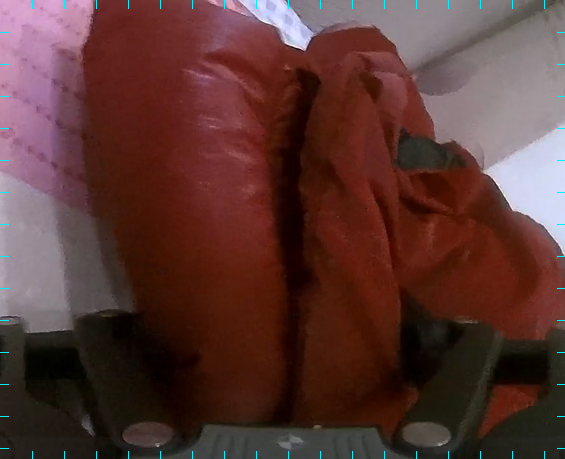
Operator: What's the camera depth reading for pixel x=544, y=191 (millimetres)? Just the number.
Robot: 807
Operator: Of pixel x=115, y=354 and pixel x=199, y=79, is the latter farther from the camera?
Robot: yes
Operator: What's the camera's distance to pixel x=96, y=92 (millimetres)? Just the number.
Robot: 126
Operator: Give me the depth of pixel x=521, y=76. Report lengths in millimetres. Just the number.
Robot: 575
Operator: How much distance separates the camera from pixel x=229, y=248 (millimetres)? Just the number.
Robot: 113
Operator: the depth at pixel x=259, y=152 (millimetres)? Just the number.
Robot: 126
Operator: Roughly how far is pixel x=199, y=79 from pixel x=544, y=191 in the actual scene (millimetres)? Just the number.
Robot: 862
